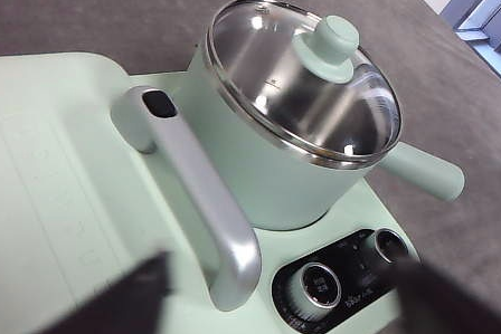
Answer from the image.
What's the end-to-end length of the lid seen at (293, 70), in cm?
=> 15.1 cm, roughly.
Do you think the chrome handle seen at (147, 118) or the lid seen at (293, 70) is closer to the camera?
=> The chrome handle, by the look of it.
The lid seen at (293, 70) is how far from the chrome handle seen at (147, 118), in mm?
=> Straight line: 104 mm.
